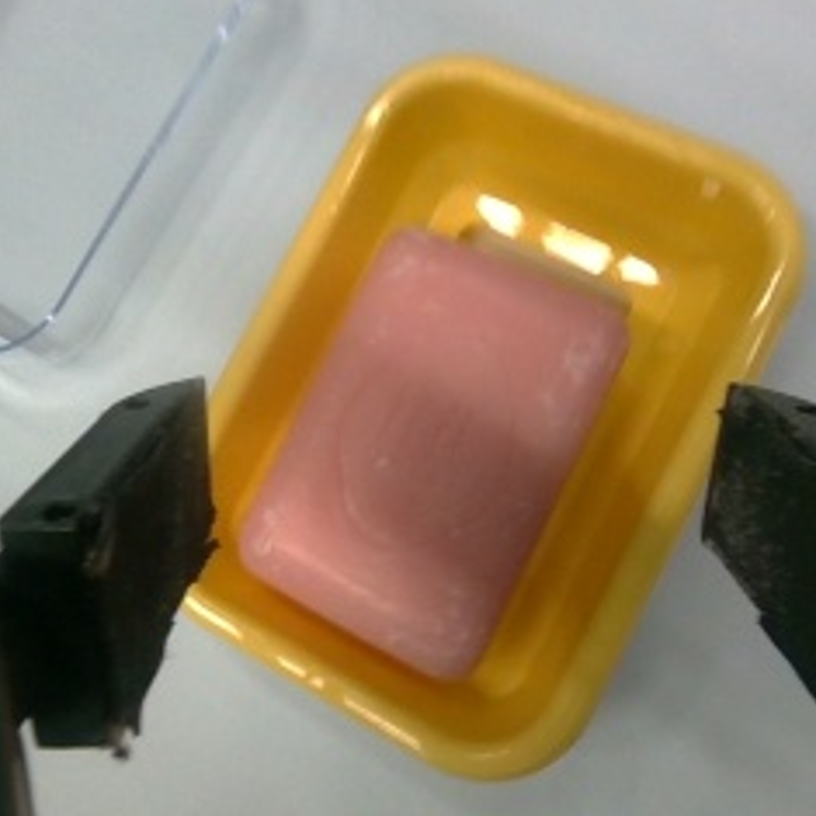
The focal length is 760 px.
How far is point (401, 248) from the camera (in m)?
0.15
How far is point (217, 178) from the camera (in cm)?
20.1
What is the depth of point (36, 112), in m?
0.21
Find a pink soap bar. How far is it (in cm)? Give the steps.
Pixel: (439, 487)
Edges: (314, 381), (553, 500)
Size in the image = √((553 − 314)² + (500 − 381)²) = 267 px
Real size ≈ 5.0 cm
Distance from the camera = focal length × real size ÷ size in the image = 760 × 5.0 ÷ 267 = 14.2 cm
